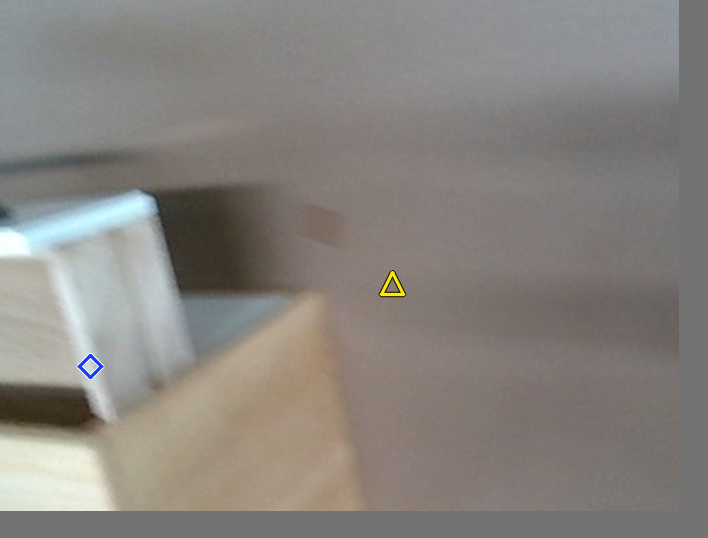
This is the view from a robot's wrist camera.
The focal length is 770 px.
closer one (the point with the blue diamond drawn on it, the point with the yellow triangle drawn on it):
point with the blue diamond drawn on it
